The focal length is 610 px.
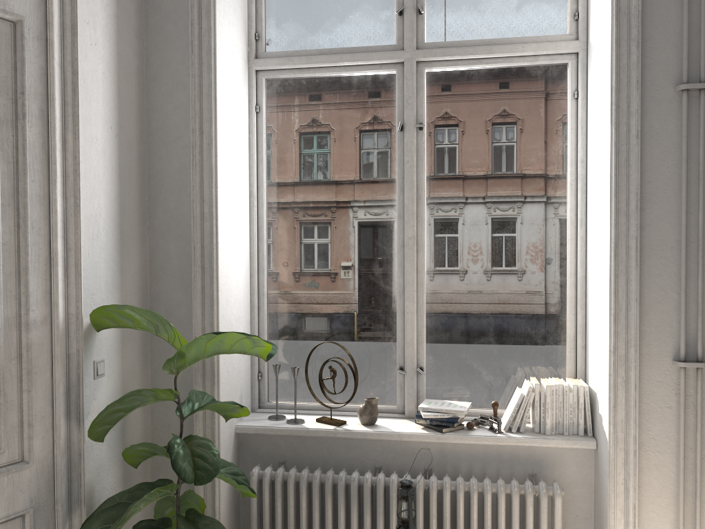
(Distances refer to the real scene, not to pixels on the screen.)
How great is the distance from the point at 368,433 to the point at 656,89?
6.70 feet

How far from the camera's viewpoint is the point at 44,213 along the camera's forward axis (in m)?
2.26

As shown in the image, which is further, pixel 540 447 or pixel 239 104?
pixel 239 104

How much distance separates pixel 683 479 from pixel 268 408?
2.05 meters

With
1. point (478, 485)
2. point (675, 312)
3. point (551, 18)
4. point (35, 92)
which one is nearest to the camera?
point (35, 92)

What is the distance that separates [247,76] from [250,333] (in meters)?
1.42

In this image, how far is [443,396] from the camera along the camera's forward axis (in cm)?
328

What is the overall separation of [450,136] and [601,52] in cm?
81

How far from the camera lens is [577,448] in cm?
289

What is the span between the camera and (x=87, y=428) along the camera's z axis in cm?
250

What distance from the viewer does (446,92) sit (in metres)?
3.24

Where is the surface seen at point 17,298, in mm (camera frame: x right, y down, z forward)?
(-1205, 104, 2197)

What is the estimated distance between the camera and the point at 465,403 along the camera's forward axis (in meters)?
3.14

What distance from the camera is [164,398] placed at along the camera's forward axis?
2.47m

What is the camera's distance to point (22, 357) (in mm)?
2214

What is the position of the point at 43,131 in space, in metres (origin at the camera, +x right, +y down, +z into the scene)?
(-1.14, -0.51, 2.26)

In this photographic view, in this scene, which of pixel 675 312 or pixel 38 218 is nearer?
pixel 38 218

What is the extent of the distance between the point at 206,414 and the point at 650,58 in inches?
101

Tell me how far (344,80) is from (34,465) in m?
2.34

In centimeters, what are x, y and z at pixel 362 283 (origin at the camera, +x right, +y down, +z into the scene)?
(5, 7, 334)

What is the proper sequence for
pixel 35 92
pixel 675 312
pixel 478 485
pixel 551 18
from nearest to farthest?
pixel 35 92, pixel 675 312, pixel 478 485, pixel 551 18

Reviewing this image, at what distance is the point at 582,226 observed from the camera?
3101mm

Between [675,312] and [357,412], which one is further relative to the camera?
[357,412]
